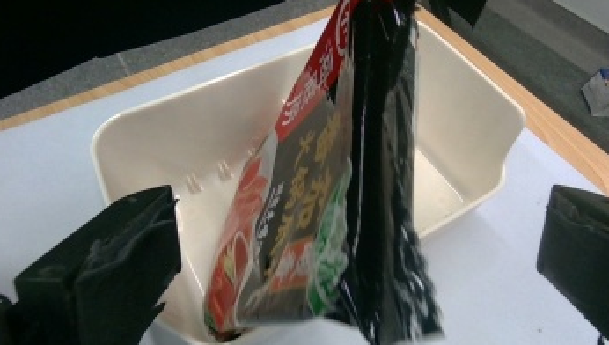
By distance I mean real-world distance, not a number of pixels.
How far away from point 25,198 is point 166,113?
157mm

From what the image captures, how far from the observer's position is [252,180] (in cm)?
22.2

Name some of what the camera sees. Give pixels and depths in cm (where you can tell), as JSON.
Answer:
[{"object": "white tub", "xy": [483, 125], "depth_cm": 25.6}, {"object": "snack packet", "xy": [331, 185]}]

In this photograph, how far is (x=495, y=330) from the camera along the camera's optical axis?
0.24 meters

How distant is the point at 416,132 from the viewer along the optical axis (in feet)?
1.06

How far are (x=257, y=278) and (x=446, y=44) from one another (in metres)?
0.21

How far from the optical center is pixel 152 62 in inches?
51.07

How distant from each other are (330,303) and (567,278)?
0.05 m

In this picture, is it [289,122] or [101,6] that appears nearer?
[289,122]

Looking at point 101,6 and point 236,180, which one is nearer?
point 236,180

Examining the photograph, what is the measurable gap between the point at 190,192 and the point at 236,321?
15.6 centimetres

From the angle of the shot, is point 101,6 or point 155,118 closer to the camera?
point 155,118

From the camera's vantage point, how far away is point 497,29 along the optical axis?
1515 millimetres

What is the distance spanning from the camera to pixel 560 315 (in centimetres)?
24.5

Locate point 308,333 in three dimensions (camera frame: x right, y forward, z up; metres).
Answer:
(0.003, 0.245, -0.104)

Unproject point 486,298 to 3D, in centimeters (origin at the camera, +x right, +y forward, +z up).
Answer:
(12.5, 25.3, -8.6)

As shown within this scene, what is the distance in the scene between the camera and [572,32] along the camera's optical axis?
4.727 feet

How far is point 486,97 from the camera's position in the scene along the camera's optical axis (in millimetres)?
246
